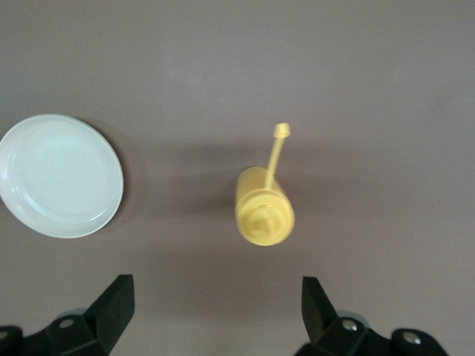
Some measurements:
Input: am I lined up on the yellow squeeze bottle to within 0.02 m
Yes or no?
Output: no
Input: How far in front of the end effector tip, along its axis, is the yellow squeeze bottle (m)?
Output: 0.147
